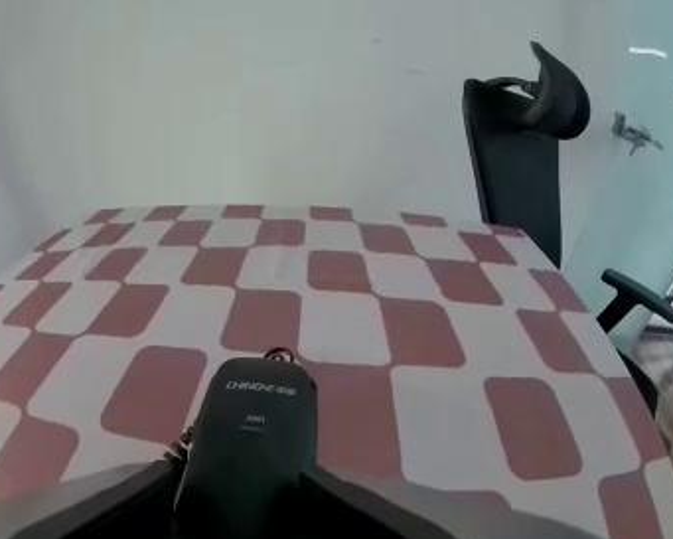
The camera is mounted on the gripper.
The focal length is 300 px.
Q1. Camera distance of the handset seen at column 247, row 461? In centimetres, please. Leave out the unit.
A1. 9.6

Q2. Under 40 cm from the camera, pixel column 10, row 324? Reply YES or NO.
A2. YES.

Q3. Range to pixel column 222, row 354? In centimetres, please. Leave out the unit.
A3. 21.3

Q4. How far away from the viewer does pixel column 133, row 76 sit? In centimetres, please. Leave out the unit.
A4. 74.0

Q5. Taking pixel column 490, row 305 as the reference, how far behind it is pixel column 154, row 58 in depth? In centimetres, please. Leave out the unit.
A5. 41.3

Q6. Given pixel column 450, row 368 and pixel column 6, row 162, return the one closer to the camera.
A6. pixel column 450, row 368

